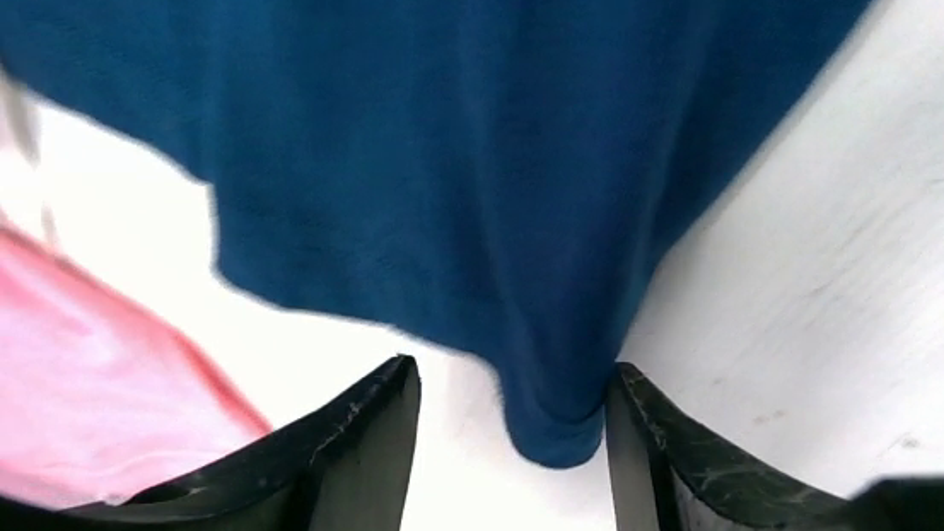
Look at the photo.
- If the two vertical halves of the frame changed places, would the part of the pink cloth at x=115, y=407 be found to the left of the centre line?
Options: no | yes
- no
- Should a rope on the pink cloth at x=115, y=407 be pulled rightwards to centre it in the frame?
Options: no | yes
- yes
